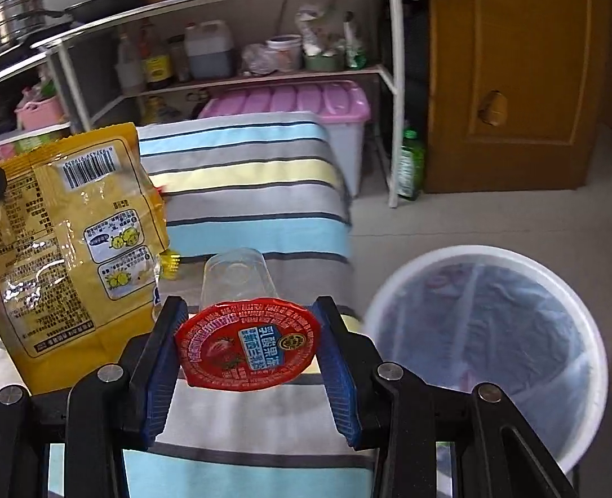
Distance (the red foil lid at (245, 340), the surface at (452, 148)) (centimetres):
115.2
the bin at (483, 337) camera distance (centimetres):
38.1
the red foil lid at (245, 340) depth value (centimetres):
10.2
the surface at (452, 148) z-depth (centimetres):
106.7
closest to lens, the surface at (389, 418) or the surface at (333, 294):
surface at (389, 418)
